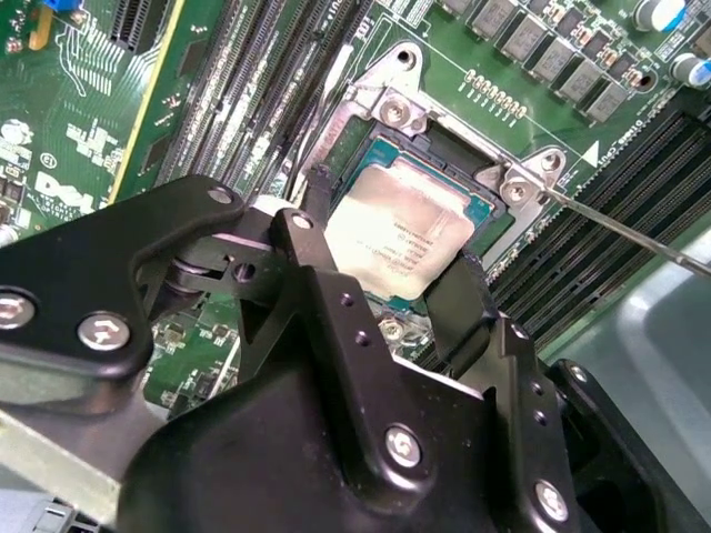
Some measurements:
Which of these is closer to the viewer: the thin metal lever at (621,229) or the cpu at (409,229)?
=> The thin metal lever.
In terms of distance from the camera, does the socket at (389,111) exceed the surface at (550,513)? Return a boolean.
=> true
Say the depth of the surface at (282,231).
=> Its depth is about 10.5 cm.
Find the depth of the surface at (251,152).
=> Somewhere near 13.8 cm.
